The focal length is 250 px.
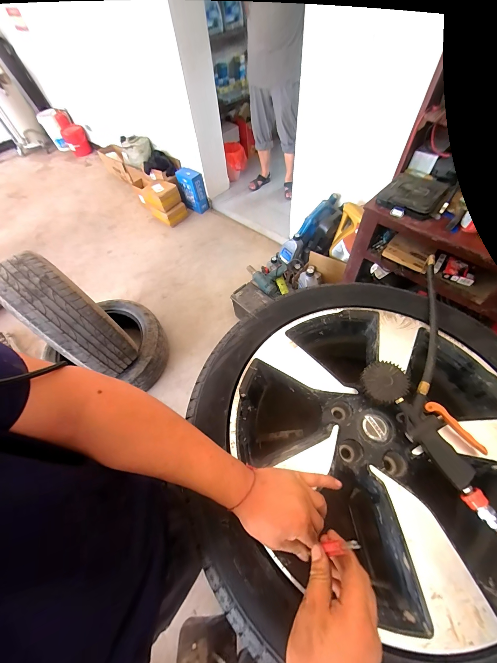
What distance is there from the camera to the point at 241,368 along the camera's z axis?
0.487 metres

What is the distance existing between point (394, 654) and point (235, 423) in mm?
319

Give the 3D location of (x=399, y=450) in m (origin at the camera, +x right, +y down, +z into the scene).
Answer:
(0.248, 0.194, 0.410)

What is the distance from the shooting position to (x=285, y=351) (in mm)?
503

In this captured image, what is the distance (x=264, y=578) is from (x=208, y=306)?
5.070ft

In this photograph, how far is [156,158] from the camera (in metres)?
2.259

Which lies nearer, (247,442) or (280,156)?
(247,442)

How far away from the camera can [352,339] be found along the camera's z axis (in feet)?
1.913

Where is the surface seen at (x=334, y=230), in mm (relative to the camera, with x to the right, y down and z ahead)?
(491, -574, 1426)

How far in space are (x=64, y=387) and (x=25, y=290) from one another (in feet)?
3.102

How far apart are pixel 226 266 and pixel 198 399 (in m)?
1.510

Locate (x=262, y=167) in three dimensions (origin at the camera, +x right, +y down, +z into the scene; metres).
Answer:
(0.125, -1.486, 2.271)

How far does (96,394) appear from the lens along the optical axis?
261 mm

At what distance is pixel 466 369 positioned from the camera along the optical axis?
47.5cm

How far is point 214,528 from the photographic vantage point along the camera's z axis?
1.157 ft

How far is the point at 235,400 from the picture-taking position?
17.98 inches

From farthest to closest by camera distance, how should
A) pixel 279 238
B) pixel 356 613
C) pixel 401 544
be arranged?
pixel 279 238, pixel 401 544, pixel 356 613

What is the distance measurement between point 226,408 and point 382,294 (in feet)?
1.326

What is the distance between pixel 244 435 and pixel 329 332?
0.284m

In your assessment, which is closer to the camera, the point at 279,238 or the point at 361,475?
the point at 361,475

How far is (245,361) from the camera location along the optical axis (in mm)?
493

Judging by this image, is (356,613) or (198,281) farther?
(198,281)

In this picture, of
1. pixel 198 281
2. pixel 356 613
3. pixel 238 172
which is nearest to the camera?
pixel 356 613
